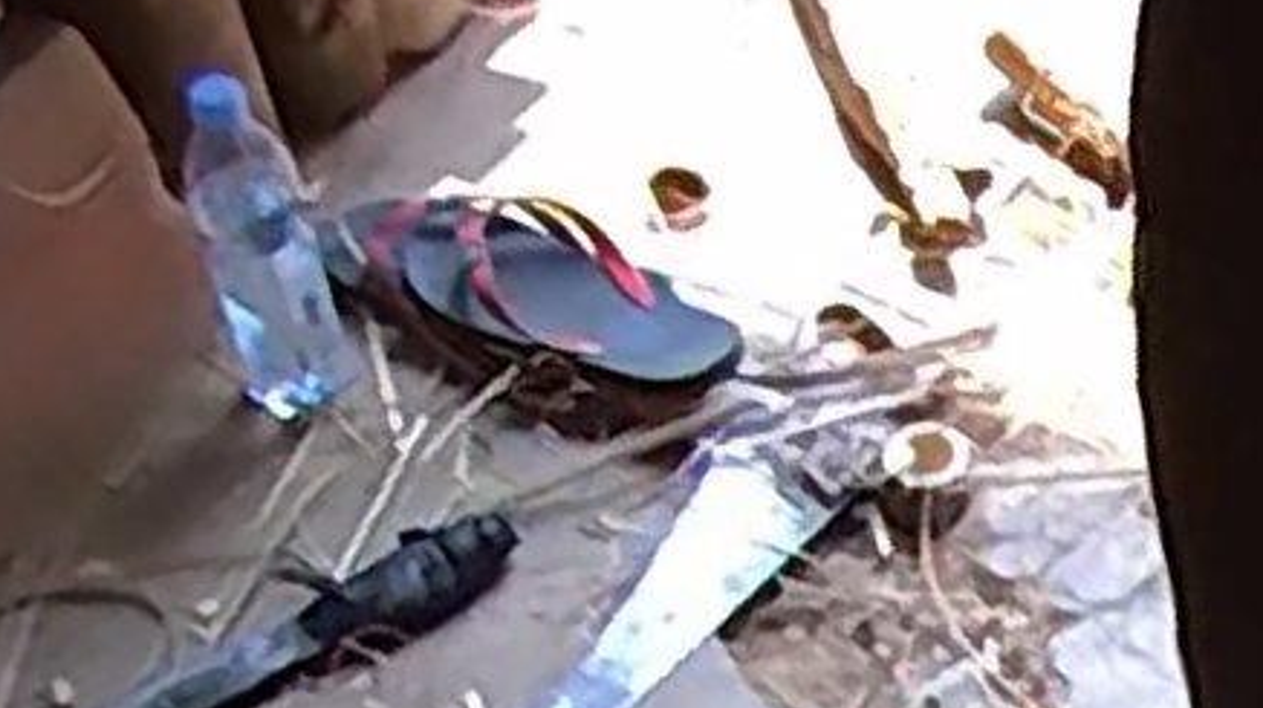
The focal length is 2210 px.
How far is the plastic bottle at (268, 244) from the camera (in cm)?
140.6
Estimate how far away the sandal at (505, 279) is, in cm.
149.0
